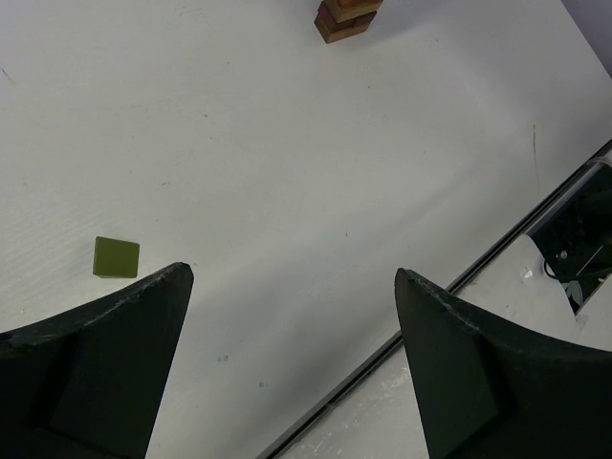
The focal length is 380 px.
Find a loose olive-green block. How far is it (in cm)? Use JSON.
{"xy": [116, 257], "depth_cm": 29.4}
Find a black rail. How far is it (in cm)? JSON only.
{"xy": [535, 220], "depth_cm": 46.3}
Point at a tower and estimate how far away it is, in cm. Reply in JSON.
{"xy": [346, 17], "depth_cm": 39.4}
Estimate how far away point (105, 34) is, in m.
0.341
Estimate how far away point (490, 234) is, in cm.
44.1
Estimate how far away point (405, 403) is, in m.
0.358
